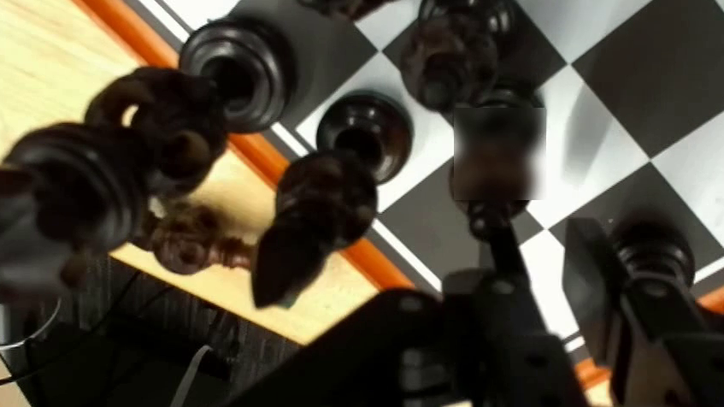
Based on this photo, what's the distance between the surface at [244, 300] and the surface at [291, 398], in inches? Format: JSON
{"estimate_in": 7}
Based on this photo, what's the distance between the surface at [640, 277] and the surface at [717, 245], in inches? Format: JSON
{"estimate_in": 3}
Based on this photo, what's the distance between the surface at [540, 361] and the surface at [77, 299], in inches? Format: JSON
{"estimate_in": 69}
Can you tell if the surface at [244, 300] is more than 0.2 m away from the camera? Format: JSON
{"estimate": true}
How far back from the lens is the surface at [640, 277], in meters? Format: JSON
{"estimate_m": 0.13}
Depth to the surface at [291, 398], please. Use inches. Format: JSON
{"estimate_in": 4}
